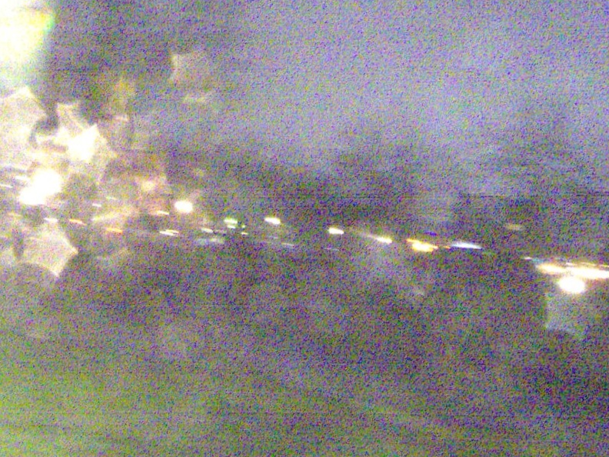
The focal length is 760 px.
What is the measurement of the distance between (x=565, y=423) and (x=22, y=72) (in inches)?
237

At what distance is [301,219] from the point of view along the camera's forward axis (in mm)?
50743

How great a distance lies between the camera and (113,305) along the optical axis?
1230cm

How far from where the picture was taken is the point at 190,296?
15.0 metres

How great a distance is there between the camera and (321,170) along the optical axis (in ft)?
147

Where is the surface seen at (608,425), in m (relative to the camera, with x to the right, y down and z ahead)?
(2.99, 1.91, 8.19)

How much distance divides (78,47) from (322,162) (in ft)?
128

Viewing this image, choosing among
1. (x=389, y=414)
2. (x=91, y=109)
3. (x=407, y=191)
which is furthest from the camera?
(x=407, y=191)

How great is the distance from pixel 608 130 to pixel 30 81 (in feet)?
119

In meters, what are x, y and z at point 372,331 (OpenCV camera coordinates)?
(1.09, 1.66, 12.99)

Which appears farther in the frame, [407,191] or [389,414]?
[407,191]

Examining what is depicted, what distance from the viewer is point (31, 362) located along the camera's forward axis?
720 cm

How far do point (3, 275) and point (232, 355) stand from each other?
7.41 m

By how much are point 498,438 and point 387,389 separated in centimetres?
169

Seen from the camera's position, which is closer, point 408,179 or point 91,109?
point 91,109

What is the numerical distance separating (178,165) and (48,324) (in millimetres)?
8604

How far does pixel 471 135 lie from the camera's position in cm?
3860

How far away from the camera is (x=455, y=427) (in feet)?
23.3

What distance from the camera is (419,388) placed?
875 centimetres

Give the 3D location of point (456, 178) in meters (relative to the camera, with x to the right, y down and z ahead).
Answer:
(7.08, -2.30, 38.36)

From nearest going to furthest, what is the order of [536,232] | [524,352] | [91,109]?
[524,352] < [91,109] < [536,232]

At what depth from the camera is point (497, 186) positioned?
122 ft

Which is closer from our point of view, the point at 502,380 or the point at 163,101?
the point at 502,380
